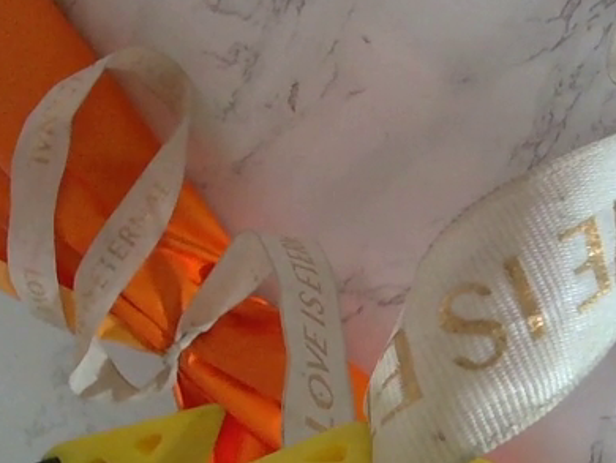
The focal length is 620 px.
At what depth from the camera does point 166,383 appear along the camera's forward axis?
331 millimetres

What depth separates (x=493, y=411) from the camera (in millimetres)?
66

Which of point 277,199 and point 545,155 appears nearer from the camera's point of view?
point 545,155

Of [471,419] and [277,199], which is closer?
[471,419]

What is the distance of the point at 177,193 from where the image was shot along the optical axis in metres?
0.32

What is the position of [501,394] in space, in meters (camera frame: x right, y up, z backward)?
(0.021, -0.018, -0.066)

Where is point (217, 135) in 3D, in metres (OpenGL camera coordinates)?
(-0.047, 0.050, -0.331)

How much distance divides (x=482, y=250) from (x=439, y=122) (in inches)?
7.66

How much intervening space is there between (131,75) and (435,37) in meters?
0.17

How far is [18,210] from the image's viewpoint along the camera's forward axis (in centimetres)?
31.2

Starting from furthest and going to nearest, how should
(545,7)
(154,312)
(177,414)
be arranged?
(154,312) → (545,7) → (177,414)

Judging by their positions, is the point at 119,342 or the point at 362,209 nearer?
the point at 362,209

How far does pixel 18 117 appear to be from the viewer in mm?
311

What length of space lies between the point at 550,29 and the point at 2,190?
0.908 feet

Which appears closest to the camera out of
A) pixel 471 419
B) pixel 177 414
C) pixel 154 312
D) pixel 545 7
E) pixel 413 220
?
pixel 471 419

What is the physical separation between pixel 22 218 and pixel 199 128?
0.315ft

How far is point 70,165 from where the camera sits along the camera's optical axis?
30.6 cm

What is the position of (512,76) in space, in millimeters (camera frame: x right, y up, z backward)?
(78, 59, -229)

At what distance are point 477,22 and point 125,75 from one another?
0.642ft

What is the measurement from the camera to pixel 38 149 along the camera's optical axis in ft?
0.99

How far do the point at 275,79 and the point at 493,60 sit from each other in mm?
107

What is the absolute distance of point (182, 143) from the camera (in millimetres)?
321

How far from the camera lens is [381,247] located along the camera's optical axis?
299mm
